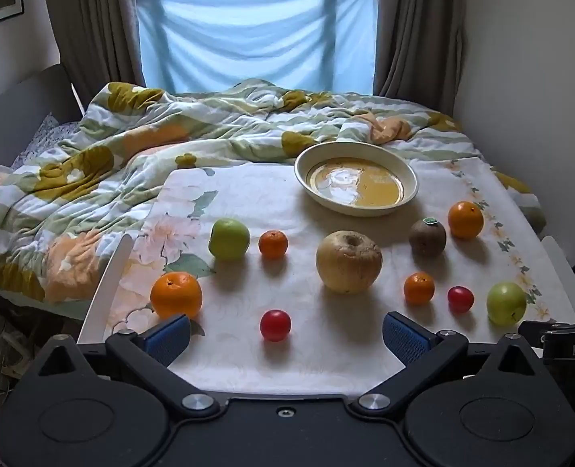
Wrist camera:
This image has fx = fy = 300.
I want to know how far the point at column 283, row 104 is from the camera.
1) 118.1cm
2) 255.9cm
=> 1)
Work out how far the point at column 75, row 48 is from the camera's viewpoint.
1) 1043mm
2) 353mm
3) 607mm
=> 1)
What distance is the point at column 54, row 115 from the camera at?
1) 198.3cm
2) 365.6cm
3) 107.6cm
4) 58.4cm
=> 3)
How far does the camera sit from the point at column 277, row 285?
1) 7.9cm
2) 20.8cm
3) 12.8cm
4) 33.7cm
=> 4)
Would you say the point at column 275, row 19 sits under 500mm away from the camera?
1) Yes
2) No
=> 2)
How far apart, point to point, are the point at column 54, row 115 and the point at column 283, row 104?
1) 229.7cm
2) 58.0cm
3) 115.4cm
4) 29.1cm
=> 3)
